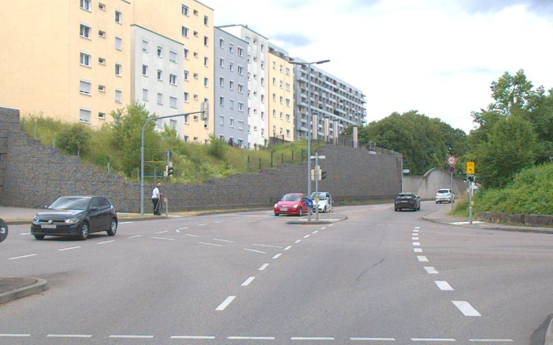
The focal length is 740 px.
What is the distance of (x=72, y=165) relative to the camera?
46.6 m

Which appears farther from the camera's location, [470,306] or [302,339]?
[470,306]

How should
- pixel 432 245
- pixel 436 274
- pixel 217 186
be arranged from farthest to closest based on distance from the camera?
1. pixel 217 186
2. pixel 432 245
3. pixel 436 274

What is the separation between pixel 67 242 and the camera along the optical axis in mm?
24533

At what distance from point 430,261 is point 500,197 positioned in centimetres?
2526

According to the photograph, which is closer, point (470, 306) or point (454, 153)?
point (470, 306)

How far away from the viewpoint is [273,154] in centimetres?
7461

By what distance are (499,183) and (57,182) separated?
27373mm

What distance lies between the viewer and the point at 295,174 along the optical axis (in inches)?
2798

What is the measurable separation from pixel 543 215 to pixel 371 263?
899 inches

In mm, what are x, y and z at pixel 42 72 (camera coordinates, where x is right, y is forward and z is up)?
(-22549, 72799, 9193)

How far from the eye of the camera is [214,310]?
34.4 feet

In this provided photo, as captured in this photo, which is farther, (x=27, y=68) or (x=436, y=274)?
(x=27, y=68)

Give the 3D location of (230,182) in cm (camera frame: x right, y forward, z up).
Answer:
(-360, 5896, -73)

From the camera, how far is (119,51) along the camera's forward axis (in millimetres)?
78544

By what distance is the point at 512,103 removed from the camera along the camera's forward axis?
2154 inches

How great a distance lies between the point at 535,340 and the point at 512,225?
3180 centimetres

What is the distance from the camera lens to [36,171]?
155ft

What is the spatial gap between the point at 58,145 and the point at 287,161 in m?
28.5

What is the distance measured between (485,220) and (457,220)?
1.69 m

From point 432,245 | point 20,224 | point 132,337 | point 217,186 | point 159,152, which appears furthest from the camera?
point 217,186

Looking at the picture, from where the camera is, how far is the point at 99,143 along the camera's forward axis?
50.2 metres

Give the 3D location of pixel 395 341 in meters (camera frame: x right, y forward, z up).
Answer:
(1.36, 8.33, -1.84)
